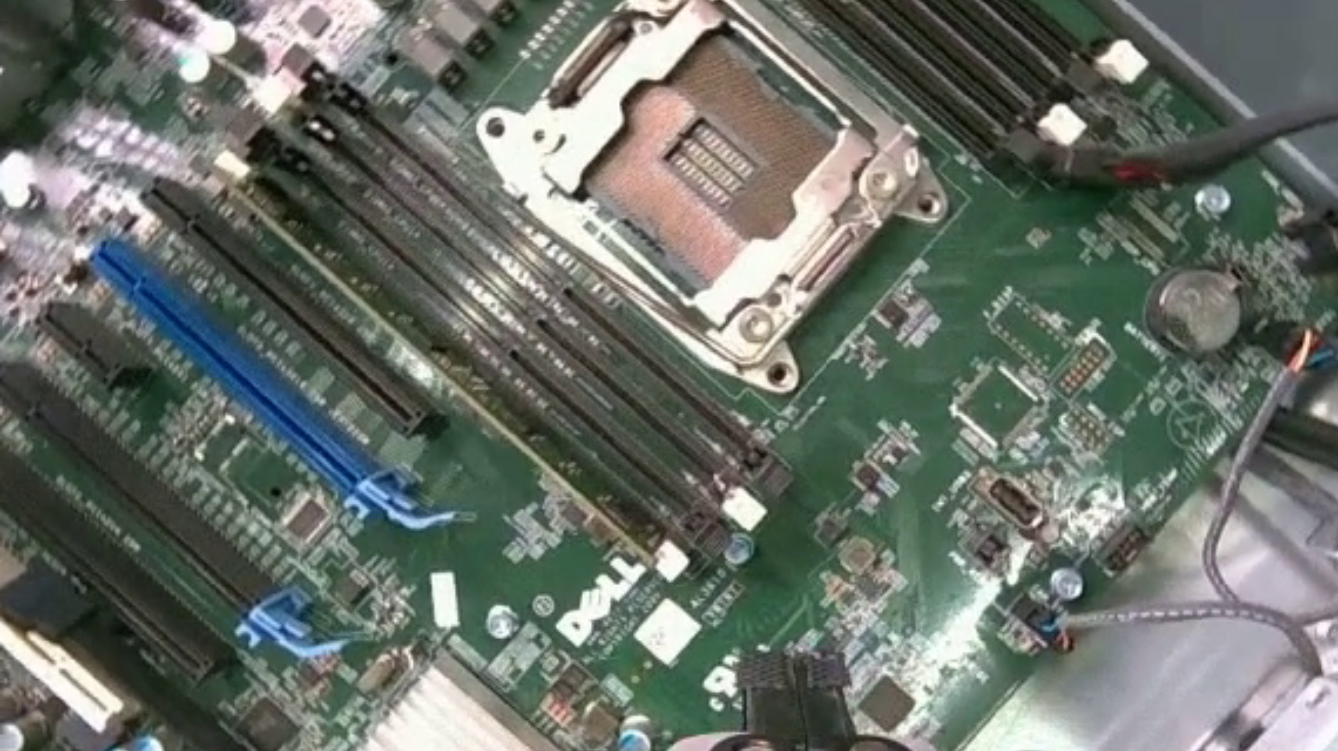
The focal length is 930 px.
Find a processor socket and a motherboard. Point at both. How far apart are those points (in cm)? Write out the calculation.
Processor socket: pixel (700, 156), depth ≈ 23.0 cm
Motherboard: pixel (550, 296), depth ≈ 23.1 cm
Offset in the image plane ≈ 5.1 cm
Depth offset = 23.1 - 23.0 = 0.1 cm
Total distance = √(offset in the image plane² + depth offset²) = √(5.1² + 0.1²) = 5.1 cm
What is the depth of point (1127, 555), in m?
0.227
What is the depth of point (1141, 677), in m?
0.240
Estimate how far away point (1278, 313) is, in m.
0.228
